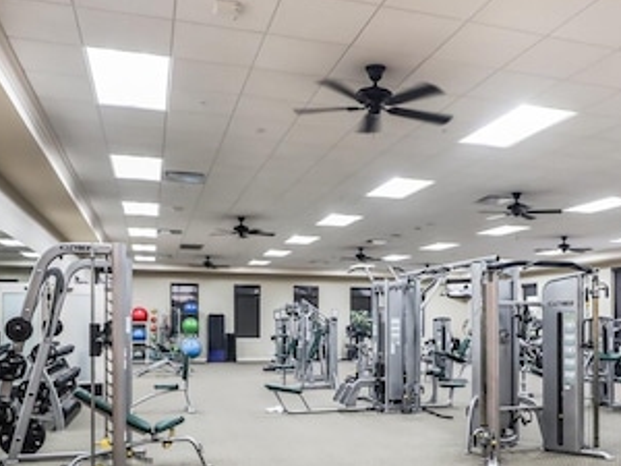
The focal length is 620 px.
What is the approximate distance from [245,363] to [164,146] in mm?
12109

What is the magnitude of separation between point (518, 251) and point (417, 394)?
22.7 ft

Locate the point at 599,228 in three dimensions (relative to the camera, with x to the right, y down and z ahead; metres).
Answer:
(5.15, -0.06, 10.71)

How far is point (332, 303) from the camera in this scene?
20.0 metres

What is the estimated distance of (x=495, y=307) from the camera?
524 cm

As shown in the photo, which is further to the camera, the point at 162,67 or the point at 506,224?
the point at 506,224

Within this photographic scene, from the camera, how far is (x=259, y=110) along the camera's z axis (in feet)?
17.2

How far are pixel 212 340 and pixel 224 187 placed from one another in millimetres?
11191

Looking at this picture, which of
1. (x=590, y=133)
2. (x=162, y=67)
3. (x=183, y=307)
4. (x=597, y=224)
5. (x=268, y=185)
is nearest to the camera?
(x=162, y=67)

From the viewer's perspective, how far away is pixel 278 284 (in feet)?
63.7

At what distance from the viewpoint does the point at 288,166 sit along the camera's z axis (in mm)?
6967

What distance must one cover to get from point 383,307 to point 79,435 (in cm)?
410

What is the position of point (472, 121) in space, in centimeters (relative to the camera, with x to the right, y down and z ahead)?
(139, -94, 529)

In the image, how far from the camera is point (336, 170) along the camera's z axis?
707 centimetres

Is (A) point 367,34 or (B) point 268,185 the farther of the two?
(B) point 268,185

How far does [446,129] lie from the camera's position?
18.2ft

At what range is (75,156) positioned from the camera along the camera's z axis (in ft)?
21.9

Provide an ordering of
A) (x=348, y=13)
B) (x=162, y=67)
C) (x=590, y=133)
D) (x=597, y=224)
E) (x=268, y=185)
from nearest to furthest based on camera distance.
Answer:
(x=348, y=13)
(x=162, y=67)
(x=590, y=133)
(x=268, y=185)
(x=597, y=224)

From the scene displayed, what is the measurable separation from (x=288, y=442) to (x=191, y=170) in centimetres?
322

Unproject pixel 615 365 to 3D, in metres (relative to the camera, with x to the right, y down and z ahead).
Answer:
(4.30, 1.87, 8.29)

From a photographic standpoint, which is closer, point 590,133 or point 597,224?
point 590,133

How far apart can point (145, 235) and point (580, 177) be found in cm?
829

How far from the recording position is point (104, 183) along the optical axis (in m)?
7.90
